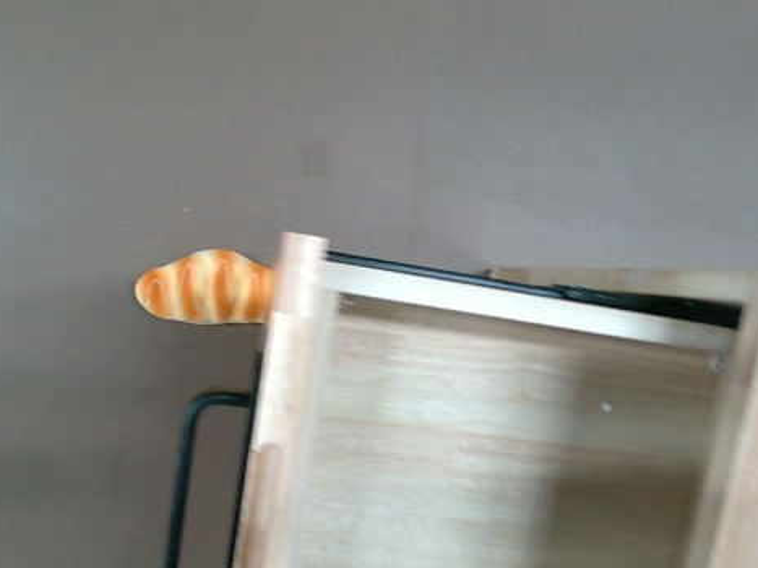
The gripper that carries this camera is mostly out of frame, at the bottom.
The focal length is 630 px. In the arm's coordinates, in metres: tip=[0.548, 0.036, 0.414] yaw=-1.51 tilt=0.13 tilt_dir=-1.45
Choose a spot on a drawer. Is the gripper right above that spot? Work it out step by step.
Drawer: pixel (489, 495)
Where the gripper would land: (269, 444)
Offset right in the picture: about 0.138 m
Offset up in the picture: about -0.070 m
Picture right, in the arm's axes = (cos(yaw), sin(yaw)) = (cos(-1.51), sin(-1.51)) = (0.061, -0.998)
Picture up, in the arm's axes = (-sin(yaw), cos(yaw)) = (0.998, 0.061)
Move = offset right * picture right + offset up * picture up = 0.138 * (0.061, -0.998) + (-0.070) * (0.998, 0.061) = (-0.061, -0.142) m
Target = tip + move = (0.548, 0.036) + (-0.061, -0.142) = (0.487, -0.106) m
Distance to move = sqrt((-0.061)^2 + (-0.142)^2) = 0.155 m
Lined up (within 0.02 m)? 0.155 >= 0.02, so no
